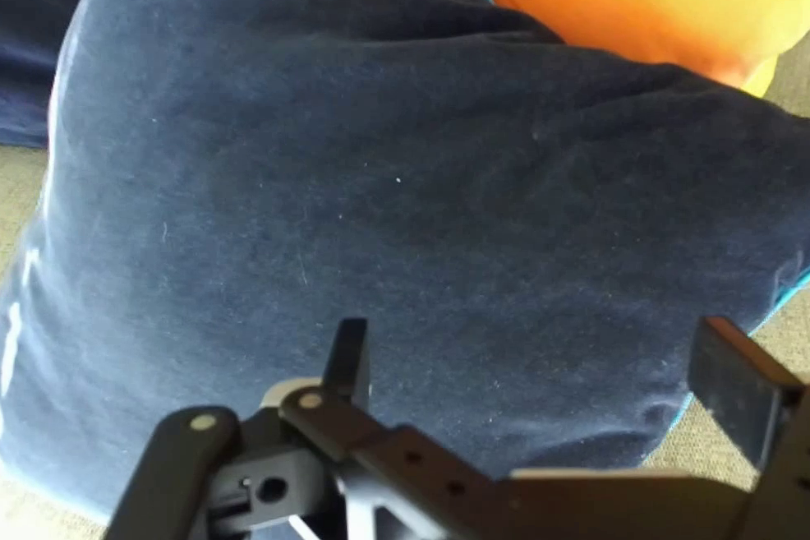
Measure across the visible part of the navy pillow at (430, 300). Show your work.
Actual size ≈ 30.4 cm
Edge pixels: (51, 162), (685, 393)
Apparent size = sqrt((685 - 51)^2 + (393 - 162)^2) = 675 px
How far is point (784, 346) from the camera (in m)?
0.480
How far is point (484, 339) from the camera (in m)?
0.255
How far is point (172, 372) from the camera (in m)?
0.269
